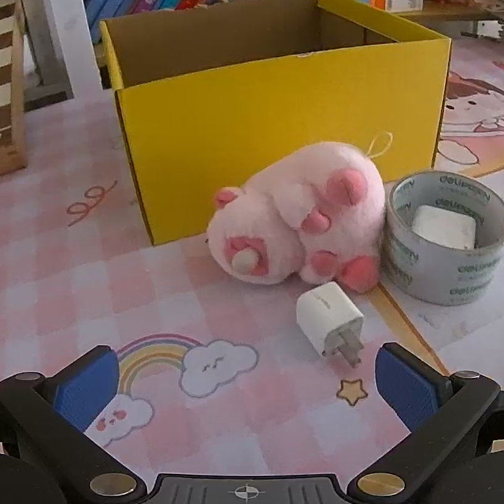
Where is the white plug adapter near (330, 318) vertically in the frame compared to the open yellow cardboard box near (278, 124), up or down?
Down

In the wrist camera image, which vertical direction is the pink plush toy near (297, 216) from the white plug adapter near (330, 318)? Reply with down or up.
Up

Based on the image, is the white plug adapter near (330, 318) more than 1 cm across?
Yes

Which direction must the white plug adapter near (330, 318) be moved, horizontally, to be centred in the photograph?
Left

